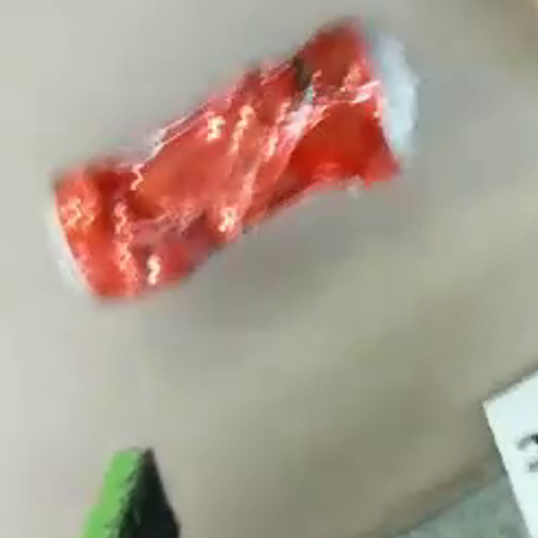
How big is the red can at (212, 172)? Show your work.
Actual span ~ 13.0 cm
Edges: (61, 246), (412, 76)
Span in the image = sqrt((412 - 61)**2 + (246 - 76)**2) = 390 px
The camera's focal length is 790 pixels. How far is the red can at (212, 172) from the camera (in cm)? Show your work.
Distance from the camera = focal length * actual span / span in the image = 790 * 13.0 / 390 = 26.3 cm
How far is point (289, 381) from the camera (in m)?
0.309
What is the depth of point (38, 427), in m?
0.318
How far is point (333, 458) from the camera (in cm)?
31.3
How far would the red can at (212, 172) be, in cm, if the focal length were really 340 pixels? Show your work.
Distance from the camera = focal length * actual span / span in the image = 340 * 13.0 / 390 = 11.3 cm
